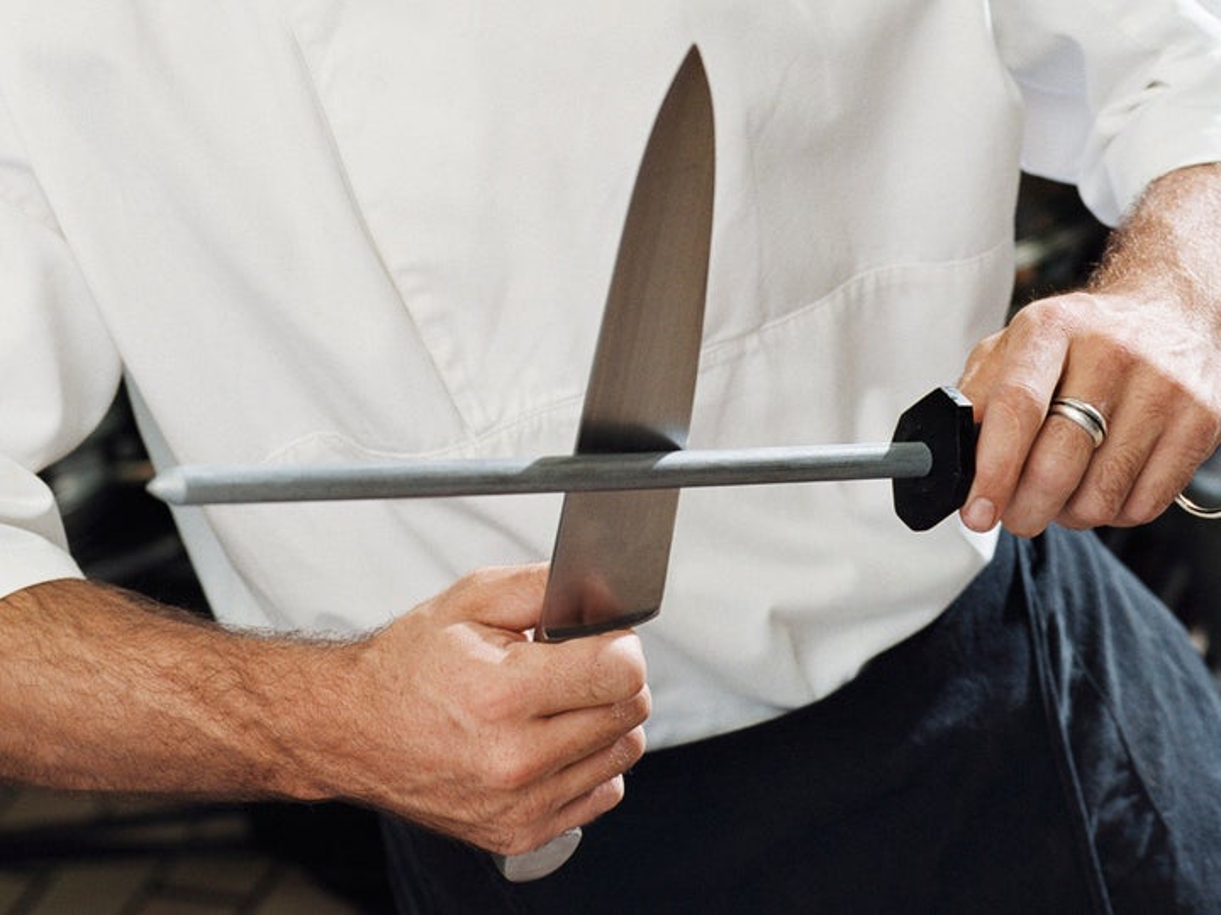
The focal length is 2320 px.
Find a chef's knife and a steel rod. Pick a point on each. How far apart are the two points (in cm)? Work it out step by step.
Chef's knife: pixel (640, 393), depth ≈ 85.9 cm
Steel rod: pixel (541, 476), depth ≈ 80.7 cm
Gap across the image ≈ 4.6 cm
Depth gap = 85.9 - 80.7 = 5.2 cm
Total distance = √(gap across the image² + depth gap²) = √(4.6² + 5.2²) = 6.9 cm
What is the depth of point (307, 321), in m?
1.038
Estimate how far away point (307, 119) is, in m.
1.012
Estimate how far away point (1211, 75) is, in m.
1.162
